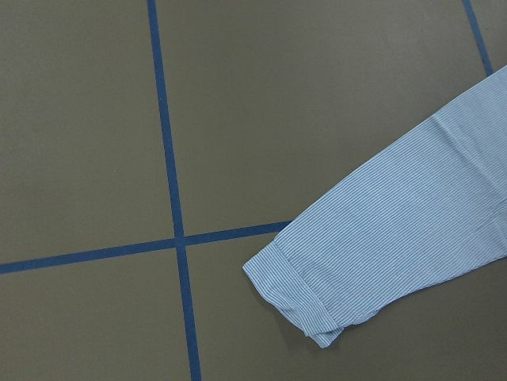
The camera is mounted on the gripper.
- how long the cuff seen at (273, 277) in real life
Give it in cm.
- ~11.3 cm
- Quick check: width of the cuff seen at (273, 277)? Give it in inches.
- ~1.5 in
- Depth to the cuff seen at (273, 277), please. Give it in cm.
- ~37.8 cm
